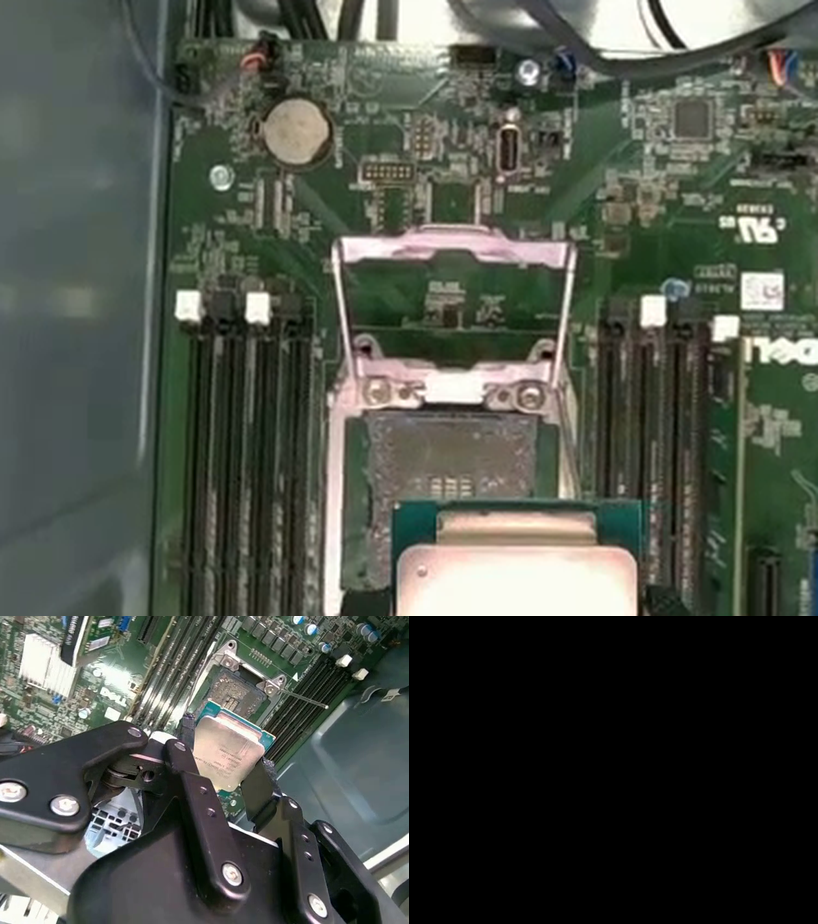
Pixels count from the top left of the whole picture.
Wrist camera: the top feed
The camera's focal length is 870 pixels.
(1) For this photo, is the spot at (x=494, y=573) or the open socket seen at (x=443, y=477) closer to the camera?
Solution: the spot at (x=494, y=573)
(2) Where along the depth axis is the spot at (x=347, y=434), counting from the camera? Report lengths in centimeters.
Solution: 26.7 cm
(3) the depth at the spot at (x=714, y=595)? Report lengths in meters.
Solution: 0.247 m
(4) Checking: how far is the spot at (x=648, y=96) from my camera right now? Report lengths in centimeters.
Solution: 26.4 cm
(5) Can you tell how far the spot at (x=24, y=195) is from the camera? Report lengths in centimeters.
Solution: 19.1 cm
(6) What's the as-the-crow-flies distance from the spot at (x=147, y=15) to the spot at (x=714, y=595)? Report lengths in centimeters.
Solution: 23.5 cm
